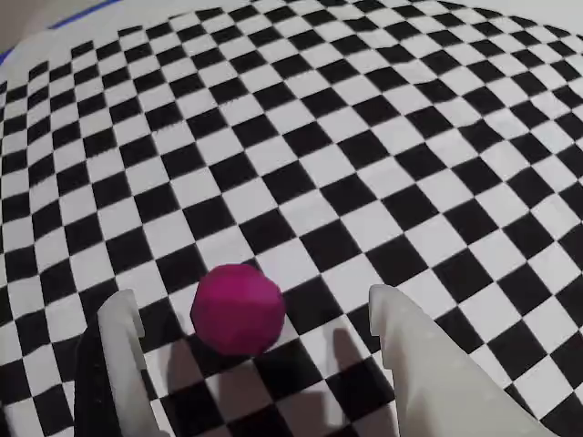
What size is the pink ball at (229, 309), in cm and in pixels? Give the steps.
Actual span ≈ 3.3 cm
Edge pixels: (191, 309), (284, 309)
Apparent span = 284 - 191 = 93 px
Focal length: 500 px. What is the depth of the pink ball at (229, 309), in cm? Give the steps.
Depth = focal length × actual span / apparent span = 500 × 3.3 / 93 = 17.7 cm
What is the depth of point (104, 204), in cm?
22.8
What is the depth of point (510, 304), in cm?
19.1
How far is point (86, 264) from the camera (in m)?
0.207
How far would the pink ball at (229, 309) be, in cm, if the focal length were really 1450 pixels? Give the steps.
Depth = focal length × actual span / apparent span = 1450 × 3.3 / 93 = 51.5 cm
